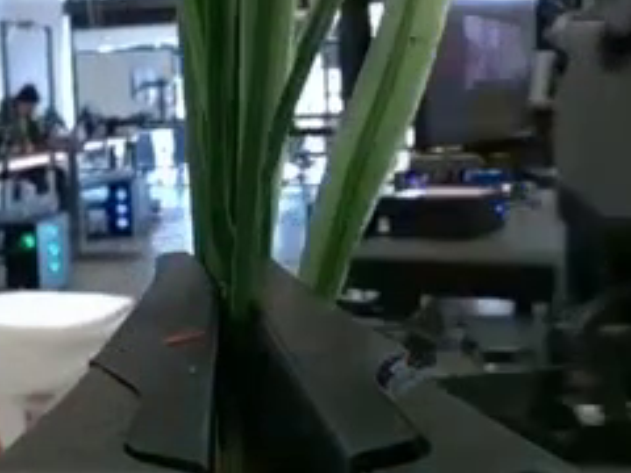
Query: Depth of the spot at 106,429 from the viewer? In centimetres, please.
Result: 6.3
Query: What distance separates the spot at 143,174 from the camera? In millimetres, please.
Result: 5355
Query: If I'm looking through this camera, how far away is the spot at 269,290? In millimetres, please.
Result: 95
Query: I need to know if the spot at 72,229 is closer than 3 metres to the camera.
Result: No
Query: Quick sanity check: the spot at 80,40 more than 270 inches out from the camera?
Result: No
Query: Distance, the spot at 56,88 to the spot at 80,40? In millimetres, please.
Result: 344
